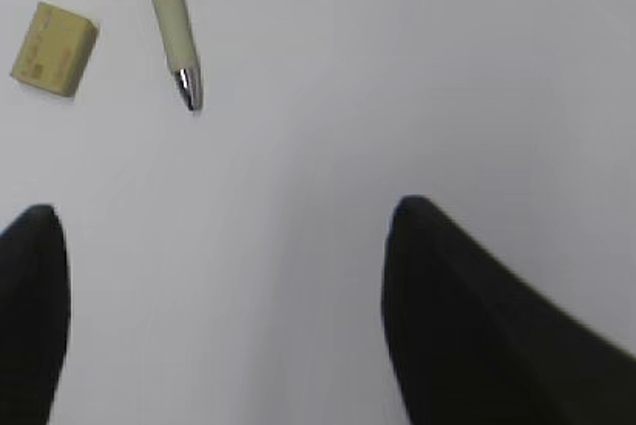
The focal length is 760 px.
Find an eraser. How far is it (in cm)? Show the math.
Location: (57, 45)
Edges: (41, 86), (70, 13)
Size in the image = √((70 - 41)² + (86 - 13)²) = 79 px
Physical size ≈ 3.0 cm
Depth = focal length · physical size / size in the image = 760 · 3.0 / 79 = 28.9 cm
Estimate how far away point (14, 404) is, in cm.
9.4
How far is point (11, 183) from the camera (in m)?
0.292
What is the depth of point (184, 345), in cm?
28.6
